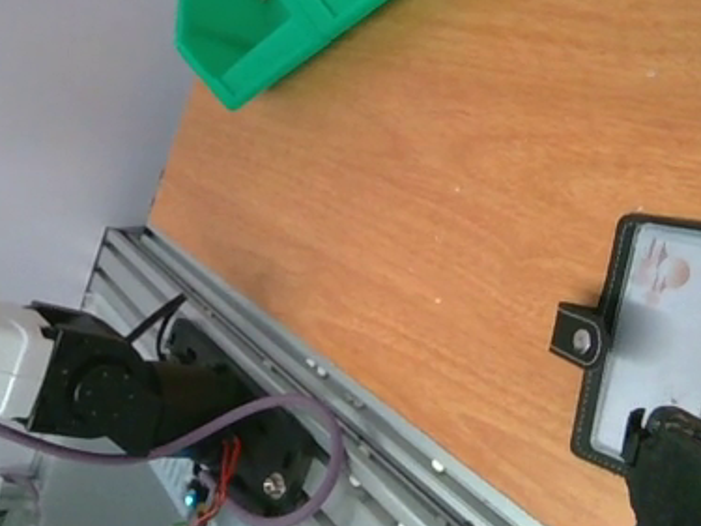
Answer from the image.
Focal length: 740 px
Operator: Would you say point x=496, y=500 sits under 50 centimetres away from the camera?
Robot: yep
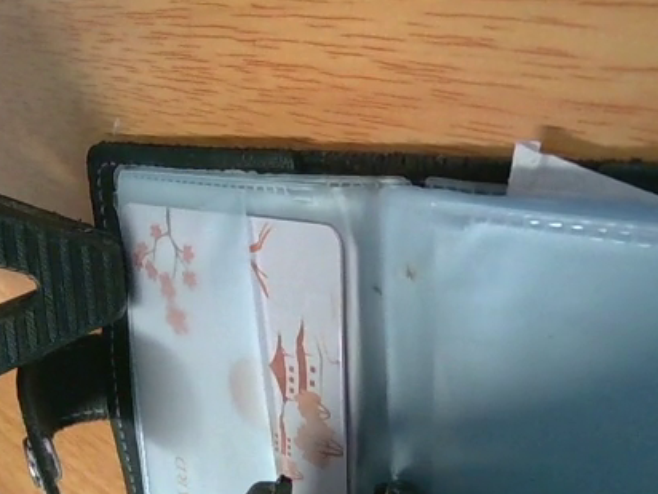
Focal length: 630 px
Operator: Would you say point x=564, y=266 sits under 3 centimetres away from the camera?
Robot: nope
